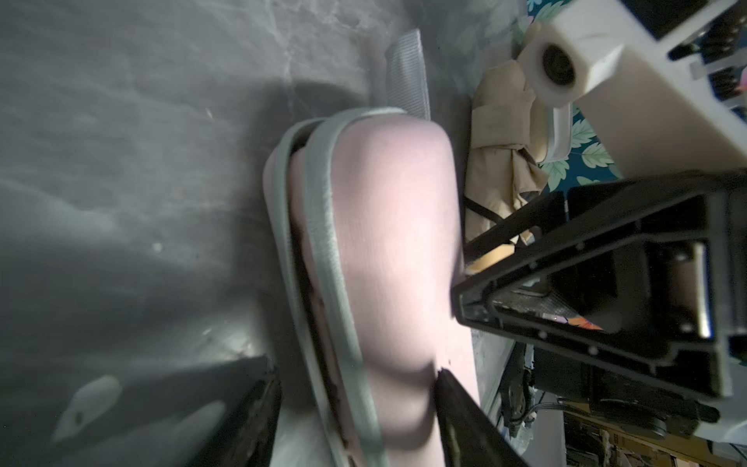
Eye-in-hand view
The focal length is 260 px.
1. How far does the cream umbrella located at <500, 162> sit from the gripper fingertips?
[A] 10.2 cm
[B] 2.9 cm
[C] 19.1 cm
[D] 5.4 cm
[C] 19.1 cm
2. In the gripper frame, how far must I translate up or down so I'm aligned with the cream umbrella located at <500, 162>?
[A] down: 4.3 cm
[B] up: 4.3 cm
[B] up: 4.3 cm
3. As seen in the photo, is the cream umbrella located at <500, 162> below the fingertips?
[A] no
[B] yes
[A] no
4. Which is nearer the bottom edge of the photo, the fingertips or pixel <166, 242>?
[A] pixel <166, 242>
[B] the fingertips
[B] the fingertips
